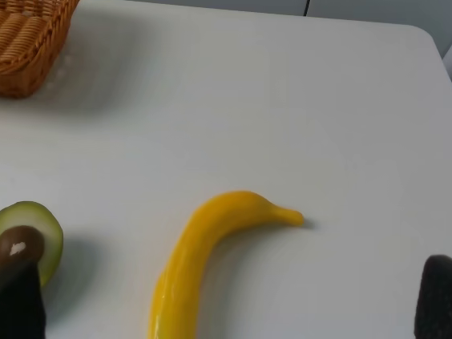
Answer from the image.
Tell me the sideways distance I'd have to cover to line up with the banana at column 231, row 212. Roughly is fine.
Right 2 centimetres

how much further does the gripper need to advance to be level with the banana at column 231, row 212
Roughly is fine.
About 25 centimetres

